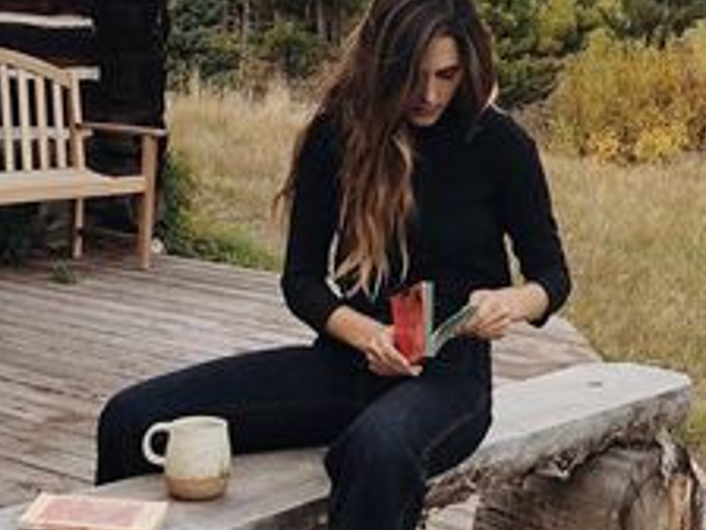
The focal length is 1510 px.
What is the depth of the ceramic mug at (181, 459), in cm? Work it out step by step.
Edges: (143, 458), (233, 458)
True size ≈ 15.9 cm
Apparent size = 233 - 143 = 90 px
Depth = focal length × true size / apparent size = 1510 × 15.9 / 90 = 266.8 cm
